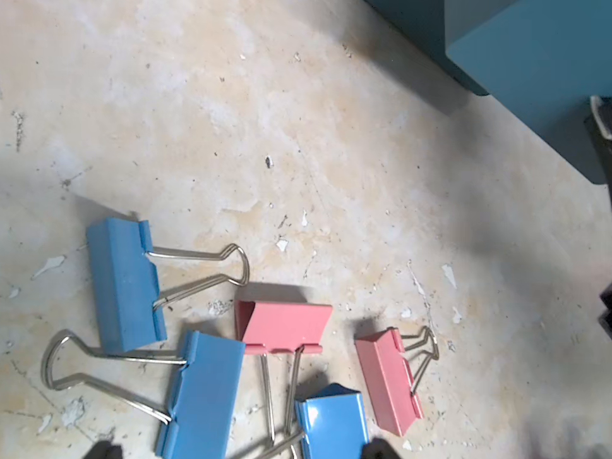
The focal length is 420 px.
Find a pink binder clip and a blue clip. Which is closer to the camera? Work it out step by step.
Pink binder clip: at (391, 386), depth ≈ 24.2 cm
Blue clip: at (194, 439), depth ≈ 18.0 cm
Comparison: 18.0 < 24.2
Answer: blue clip
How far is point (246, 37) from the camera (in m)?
0.263
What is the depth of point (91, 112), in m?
0.199
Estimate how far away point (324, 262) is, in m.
0.258
